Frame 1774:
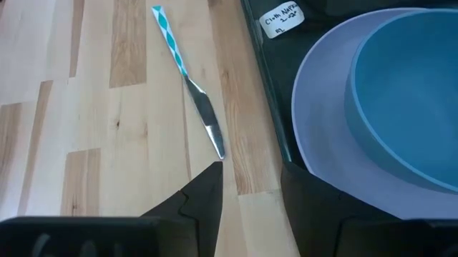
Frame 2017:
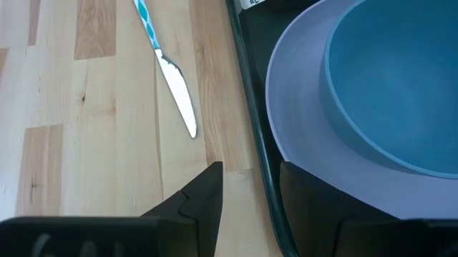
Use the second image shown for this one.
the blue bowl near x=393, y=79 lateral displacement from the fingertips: 16 cm right
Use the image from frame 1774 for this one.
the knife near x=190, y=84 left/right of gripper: Left
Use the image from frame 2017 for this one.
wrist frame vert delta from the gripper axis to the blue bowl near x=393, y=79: 2 cm up
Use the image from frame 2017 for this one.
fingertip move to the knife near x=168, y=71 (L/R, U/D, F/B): 8 cm left / 3 cm up / 17 cm forward
